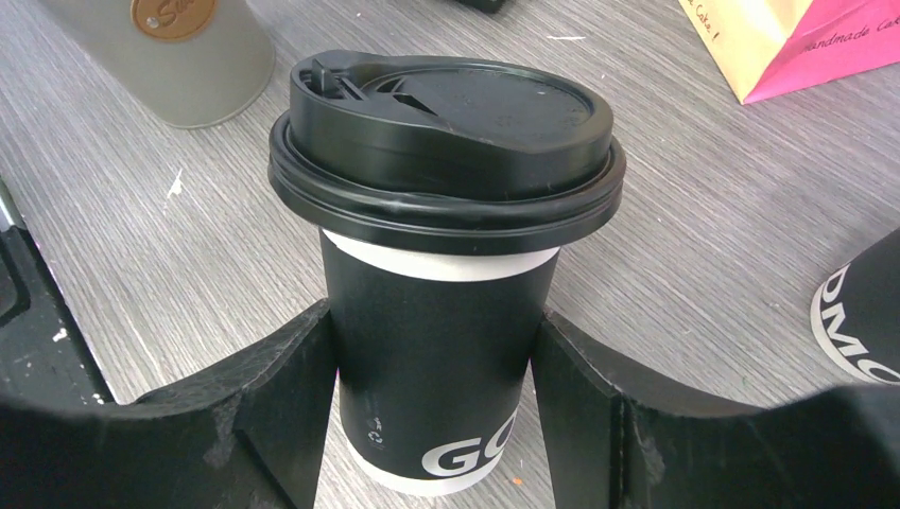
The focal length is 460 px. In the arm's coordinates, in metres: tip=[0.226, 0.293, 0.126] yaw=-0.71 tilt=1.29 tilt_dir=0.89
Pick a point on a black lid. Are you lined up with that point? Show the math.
Black lid: pixel (445, 154)
Where the gripper would land, going straight down: (435, 315)
Error right in the picture ≈ 0.013 m
Error up in the picture ≈ 0.008 m
Picture right, in the arm's axes = (cos(yaw), sin(yaw)) = (cos(-0.71), sin(-0.71)) = (0.758, -0.652)
Picture up, in the arm's axes = (-sin(yaw), cos(yaw)) = (0.652, 0.758)
Move = error right * picture right + error up * picture up = 0.013 * (0.758, -0.652) + 0.008 * (0.652, 0.758) = (0.015, -0.002) m
Target = tip + move = (0.226, 0.293) + (0.015, -0.002) = (0.241, 0.291) m
Length of the move = sqrt(0.015^2 + (-0.002)^2) = 0.015 m
Lined up (within 0.02 m)? 0.015 < 0.02, so yes
